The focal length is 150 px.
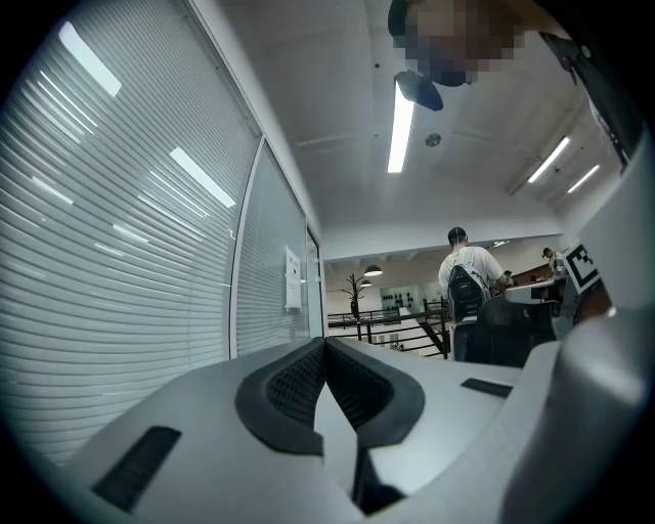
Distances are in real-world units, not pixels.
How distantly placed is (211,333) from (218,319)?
5.3 cm

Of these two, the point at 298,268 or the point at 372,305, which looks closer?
the point at 298,268

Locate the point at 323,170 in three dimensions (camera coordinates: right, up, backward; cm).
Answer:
(-2.3, 154.2, -235.9)

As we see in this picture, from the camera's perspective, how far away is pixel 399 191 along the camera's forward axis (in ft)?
8.924

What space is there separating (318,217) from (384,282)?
298.8cm

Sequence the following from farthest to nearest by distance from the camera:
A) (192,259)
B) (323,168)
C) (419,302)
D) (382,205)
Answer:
(419,302) → (382,205) → (323,168) → (192,259)

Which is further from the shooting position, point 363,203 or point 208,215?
point 363,203

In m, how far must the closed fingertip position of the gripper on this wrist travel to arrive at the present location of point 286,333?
0.960

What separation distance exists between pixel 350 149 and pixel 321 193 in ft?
3.266

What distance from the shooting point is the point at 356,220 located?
2.716 m

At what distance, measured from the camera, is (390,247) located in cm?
247.6

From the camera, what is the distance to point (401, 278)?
14.371 feet

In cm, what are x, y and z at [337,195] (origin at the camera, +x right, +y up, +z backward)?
(23.6, 131.4, -290.7)

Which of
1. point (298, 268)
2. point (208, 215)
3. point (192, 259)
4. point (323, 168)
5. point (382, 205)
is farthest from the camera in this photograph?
point (382, 205)

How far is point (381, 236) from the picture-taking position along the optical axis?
2.557 metres

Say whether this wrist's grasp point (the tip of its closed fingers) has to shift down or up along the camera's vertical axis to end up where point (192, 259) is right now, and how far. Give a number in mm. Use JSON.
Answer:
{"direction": "up", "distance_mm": 61}

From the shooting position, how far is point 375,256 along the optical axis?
2.558m

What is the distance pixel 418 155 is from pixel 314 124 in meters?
1.772

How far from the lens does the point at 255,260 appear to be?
0.722 m

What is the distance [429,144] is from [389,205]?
146.4 centimetres

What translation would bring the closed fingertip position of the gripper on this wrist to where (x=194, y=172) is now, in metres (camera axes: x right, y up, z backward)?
(-0.462, 0.366, -0.284)

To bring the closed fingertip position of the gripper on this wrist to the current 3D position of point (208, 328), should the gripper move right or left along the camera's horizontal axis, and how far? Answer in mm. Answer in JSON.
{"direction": "left", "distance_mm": 388}

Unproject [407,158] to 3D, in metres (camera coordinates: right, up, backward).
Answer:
(1.409, 1.779, -2.150)

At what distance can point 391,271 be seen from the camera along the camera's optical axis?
4.490m

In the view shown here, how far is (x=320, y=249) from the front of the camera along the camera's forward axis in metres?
2.569

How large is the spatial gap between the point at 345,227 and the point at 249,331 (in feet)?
7.905
